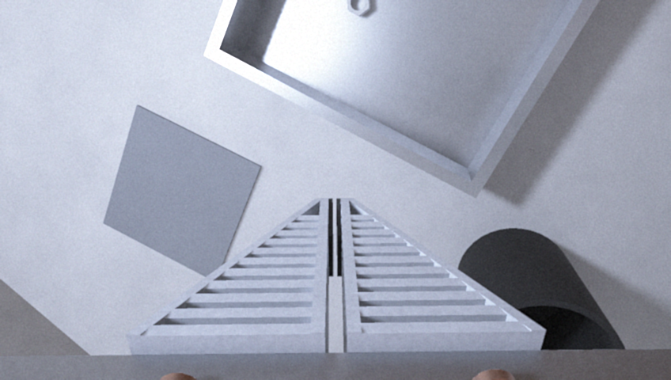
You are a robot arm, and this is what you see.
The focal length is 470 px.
Distance the end effector must still advance to draw even with the tile? Answer in a sentence.
Answer: Looking down the gripper's axis, the fingertips are behind the tile by 21.6 cm.
how about the mug, up or down from the tool axis in the gripper cam? Answer in a sentence.
Answer: In the camera picture, the jaws need to travel toward the mug by going down.
By how much should the gripper move forward to bring its tips level with the mug? Answer in a sentence.
Answer: Counting only the direction the gripper points, the mug is ahead of the jaw tips by 9.2 cm.
What's the along-axis gap between the gripper tips and the nut? Answer in a sentence.
Answer: The gripper's remaining advance to be level with the nut is 20.9 cm.
What's the sideways correction so the jaws line up with the mug? Answer in a sentence.
Answer: The lateral shift required before the jaws line up with the mug is 10.0 cm to the right.
What's the planar correction from the current tool axis to the nut? Answer in a sentence.
Answer: To aim the arm at the nut, jog it 1.5 cm to the right and 1.3 cm up.
left/right + up/down from the gripper axis to the spot at pixel (x=611, y=36)
Answer in a sentence.
Answer: Getting the TCP in line with the spot at pixel (x=611, y=36) takes 15.6 cm to the right and 0.3 cm up.
What is the fingertip distance to the spot at pixel (x=604, y=169)? Answer in a sentence.
Answer: The distance from the fingertips to the spot at pixel (x=604, y=169) is 24.3 cm.
